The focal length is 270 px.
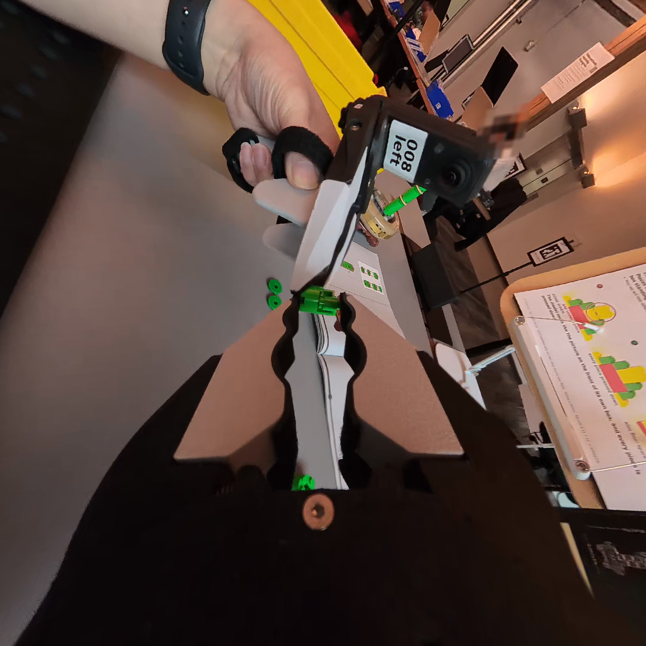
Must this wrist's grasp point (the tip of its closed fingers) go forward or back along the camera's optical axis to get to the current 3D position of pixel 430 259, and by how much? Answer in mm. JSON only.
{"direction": "forward", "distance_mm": 403}

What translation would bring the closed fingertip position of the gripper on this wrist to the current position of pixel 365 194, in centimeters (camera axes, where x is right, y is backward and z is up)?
(3.3, -5.1, 8.3)

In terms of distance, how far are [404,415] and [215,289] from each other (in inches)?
7.80

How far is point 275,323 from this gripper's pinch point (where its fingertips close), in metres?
0.048

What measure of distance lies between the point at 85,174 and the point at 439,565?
275 millimetres

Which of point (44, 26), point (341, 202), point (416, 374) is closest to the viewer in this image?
point (416, 374)

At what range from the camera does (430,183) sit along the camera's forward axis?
21.7 cm

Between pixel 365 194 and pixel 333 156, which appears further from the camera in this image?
pixel 365 194

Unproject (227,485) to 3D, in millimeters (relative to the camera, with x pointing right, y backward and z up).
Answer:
(-22, -64, -38)

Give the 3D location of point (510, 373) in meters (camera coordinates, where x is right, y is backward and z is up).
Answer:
(2.653, -3.827, -0.715)

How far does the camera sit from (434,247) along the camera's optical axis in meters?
0.551

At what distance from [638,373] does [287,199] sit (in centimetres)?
46.7

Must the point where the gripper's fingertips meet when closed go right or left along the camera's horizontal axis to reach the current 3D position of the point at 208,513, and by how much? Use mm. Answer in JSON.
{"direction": "left", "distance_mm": 19}

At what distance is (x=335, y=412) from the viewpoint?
26.9 cm

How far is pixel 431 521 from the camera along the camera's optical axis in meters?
0.049

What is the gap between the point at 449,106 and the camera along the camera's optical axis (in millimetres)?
2379

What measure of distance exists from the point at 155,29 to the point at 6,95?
0.095 metres

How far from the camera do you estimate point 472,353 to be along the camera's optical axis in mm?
1903

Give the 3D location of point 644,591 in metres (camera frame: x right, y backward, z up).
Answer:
(0.261, -0.220, -0.218)

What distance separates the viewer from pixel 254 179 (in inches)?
8.06

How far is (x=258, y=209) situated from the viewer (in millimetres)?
303

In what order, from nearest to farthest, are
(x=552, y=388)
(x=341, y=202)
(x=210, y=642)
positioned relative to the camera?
1. (x=210, y=642)
2. (x=341, y=202)
3. (x=552, y=388)

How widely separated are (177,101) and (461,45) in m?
4.432

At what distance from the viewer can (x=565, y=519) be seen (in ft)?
0.876

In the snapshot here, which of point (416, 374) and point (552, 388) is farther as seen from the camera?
point (552, 388)

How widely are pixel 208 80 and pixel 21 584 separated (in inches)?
11.60
